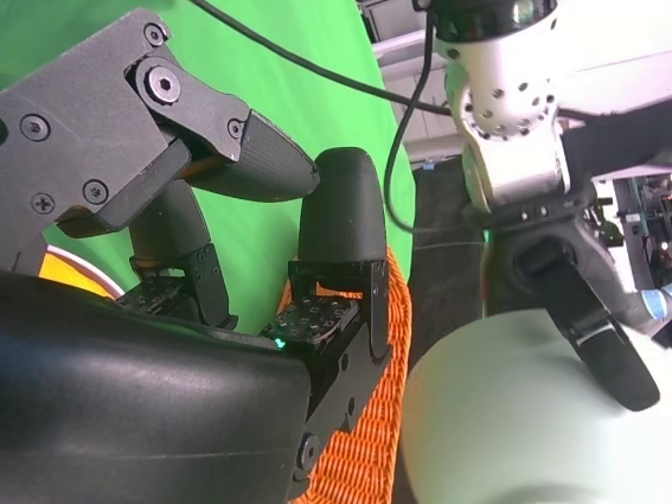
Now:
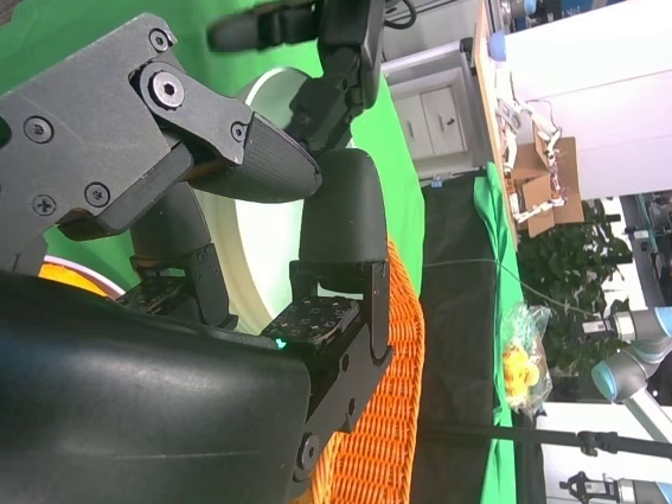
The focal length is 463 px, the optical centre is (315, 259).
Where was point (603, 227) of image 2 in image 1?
[595, 210]
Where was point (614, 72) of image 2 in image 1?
[609, 54]
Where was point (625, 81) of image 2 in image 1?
[620, 63]
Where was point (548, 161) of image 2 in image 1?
hidden
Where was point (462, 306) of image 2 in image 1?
[452, 289]
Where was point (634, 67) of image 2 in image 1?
[629, 48]
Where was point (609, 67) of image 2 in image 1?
[604, 48]
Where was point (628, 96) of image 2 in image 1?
[623, 79]
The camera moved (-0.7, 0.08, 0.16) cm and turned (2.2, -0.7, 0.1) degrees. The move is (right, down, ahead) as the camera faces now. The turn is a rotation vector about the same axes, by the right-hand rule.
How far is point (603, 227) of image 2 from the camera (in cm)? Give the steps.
In image 1: (595, 210)
Lens distortion: small
Without the rotation = (595, 210) rotated by (-2.2, 0.7, -0.1) degrees = (602, 227)
Parallax in x = 602 - 603 = -1 px, too small to triangulate
Estimated depth: about 419.1 cm
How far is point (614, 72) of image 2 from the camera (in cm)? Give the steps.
In image 1: (609, 54)
Lens distortion: small
Without the rotation = (609, 54) rotated by (-2.2, 0.7, -0.1) degrees = (612, 73)
Parallax in x = 612 - 614 = -2 px, too small to triangulate
Estimated depth: about 215.4 cm
